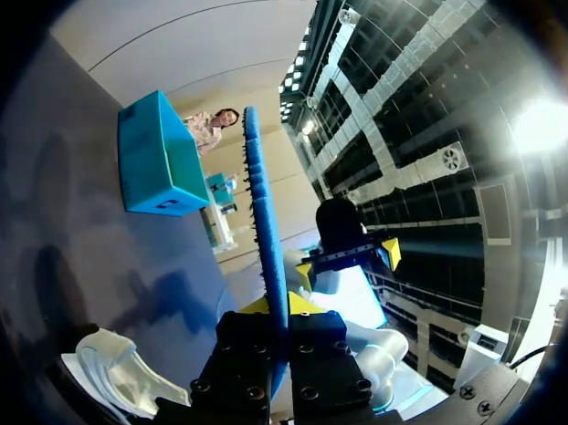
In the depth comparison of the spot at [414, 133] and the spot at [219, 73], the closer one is the spot at [219, 73].
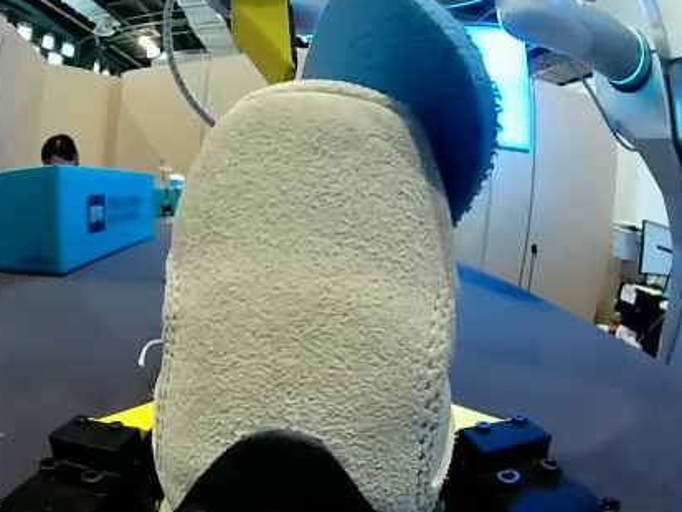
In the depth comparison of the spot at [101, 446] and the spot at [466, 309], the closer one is the spot at [101, 446].
